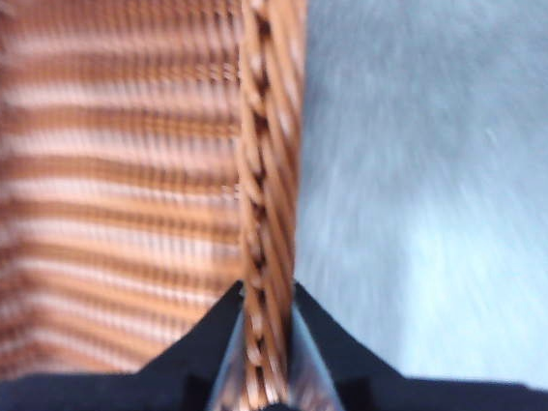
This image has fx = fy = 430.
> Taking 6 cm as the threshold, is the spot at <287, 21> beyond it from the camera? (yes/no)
Yes.
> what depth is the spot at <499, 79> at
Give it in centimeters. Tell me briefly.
It's about 15 cm away.
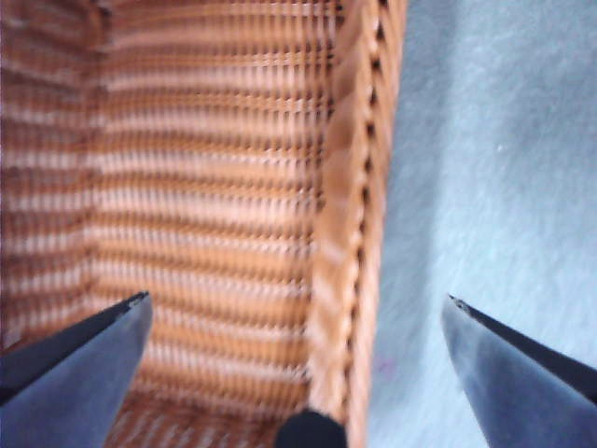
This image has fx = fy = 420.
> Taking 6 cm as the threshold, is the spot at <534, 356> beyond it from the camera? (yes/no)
Yes.
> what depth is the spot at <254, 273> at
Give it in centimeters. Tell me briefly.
It's about 23 cm away.
